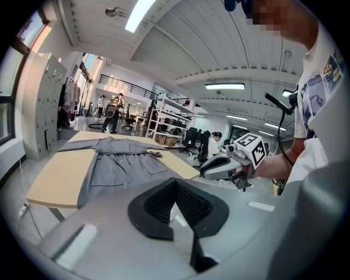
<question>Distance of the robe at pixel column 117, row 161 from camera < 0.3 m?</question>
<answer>No.</answer>
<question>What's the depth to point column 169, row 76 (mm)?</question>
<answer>Roughly 2751 mm.</answer>
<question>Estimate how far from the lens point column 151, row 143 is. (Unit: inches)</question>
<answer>The camera is 41.5 in from point column 151, row 143.</answer>
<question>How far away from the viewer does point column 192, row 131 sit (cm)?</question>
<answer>308.5 cm from the camera.</answer>
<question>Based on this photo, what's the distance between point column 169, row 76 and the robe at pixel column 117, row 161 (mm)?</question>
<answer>Estimated: 3466 mm.</answer>
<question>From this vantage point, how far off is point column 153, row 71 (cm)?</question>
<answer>Looks like 236.6 cm.</answer>
